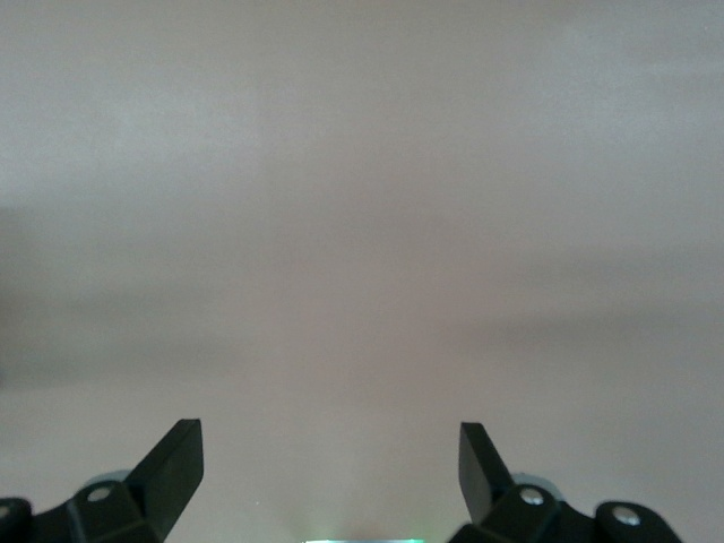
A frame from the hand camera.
<question>Find the distance between the surface at (x=57, y=287) and the camera. No need to be exact.</question>
<answer>585mm</answer>
<question>Distance of the surface at (x=367, y=136) relative to the surface at (x=281, y=459)? No need to be exact.</question>
<answer>466mm</answer>
<question>Looking at this photo, what's the depth of the surface at (x=494, y=162)? No need to be exact.</question>
<answer>528mm</answer>
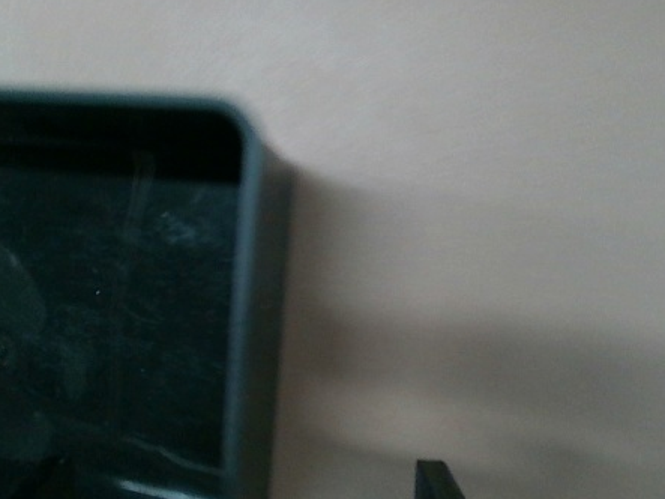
<question>Find the distance between the surface at (x=601, y=35) and the camera. No need to be exact.</question>
<answer>249mm</answer>
<question>Distance of the surface at (x=616, y=69) relative to the surface at (x=442, y=400)? No need to be exact.</question>
<answer>159mm</answer>
<question>Looking at this photo, what's the depth of the surface at (x=403, y=81)? No need to be exact.</question>
<answer>259mm</answer>
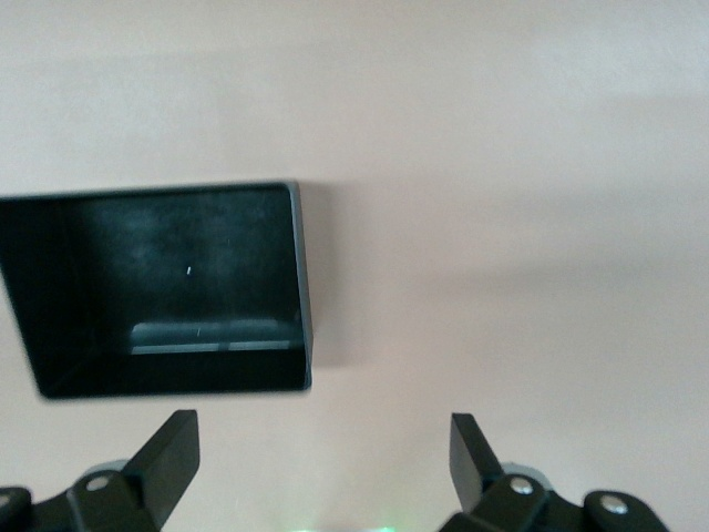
<question>Find the distance between the surface at (x=378, y=233) and the camera. No need to be exact.</question>
<answer>539mm</answer>
<question>Distance of the surface at (x=626, y=123) relative to the surface at (x=685, y=41)? No need to be exact.</question>
<answer>99mm</answer>
<question>Looking at this photo, what's the depth of the surface at (x=137, y=42)? No need to be exact.</question>
<answer>474mm</answer>
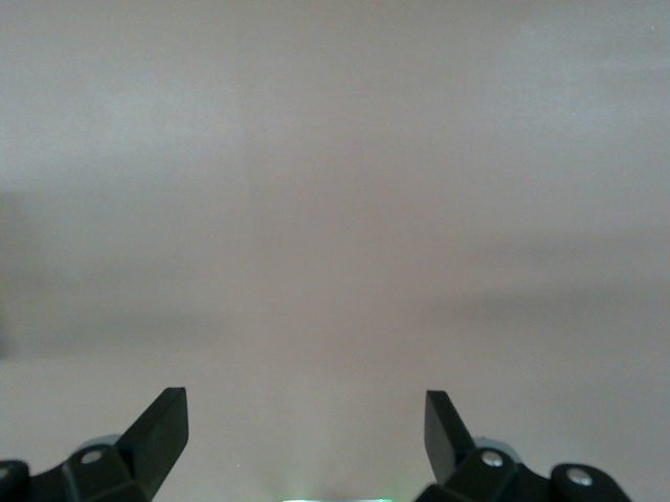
<question>Find the distance between the surface at (x=348, y=266) and the camera. No need to be exact.</question>
<answer>570mm</answer>
<question>Distance of the surface at (x=324, y=345) relative to the surface at (x=25, y=326)? No need to be exact.</question>
<answer>455mm</answer>
<question>Looking at this photo, what's the depth of the surface at (x=334, y=275)? No need to be exact.</question>
<answer>573mm</answer>
